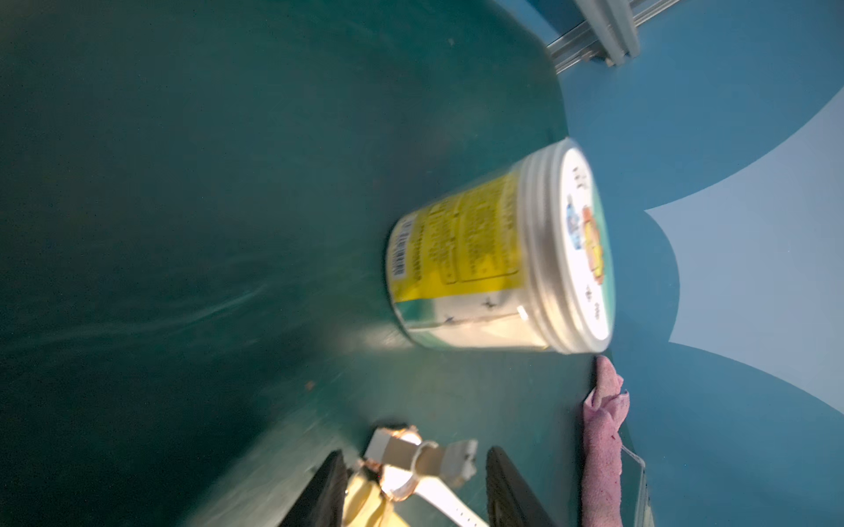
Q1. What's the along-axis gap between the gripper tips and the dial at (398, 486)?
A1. 0.022m

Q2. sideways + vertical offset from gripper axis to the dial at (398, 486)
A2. left: 0.009m / down: 0.052m

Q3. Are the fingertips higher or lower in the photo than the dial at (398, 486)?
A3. higher

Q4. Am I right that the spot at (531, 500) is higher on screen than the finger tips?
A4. no

